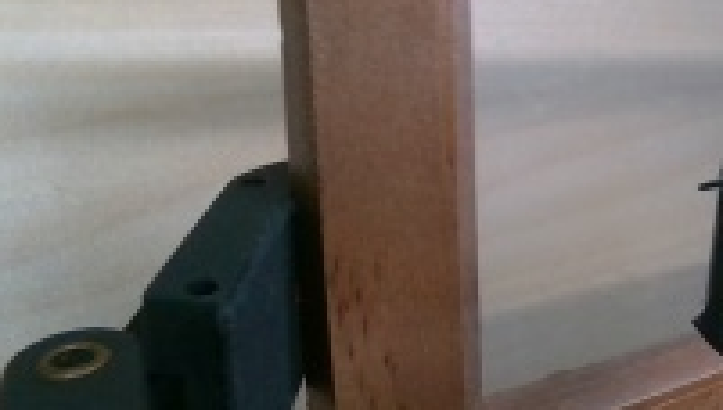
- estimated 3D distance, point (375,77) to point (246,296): 2.9 centimeters
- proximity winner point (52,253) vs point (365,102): Point (365,102)
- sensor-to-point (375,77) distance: 8.8 centimeters
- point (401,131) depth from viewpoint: 8.9 centimeters
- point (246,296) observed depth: 7.6 centimeters
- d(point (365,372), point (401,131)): 2.7 centimeters
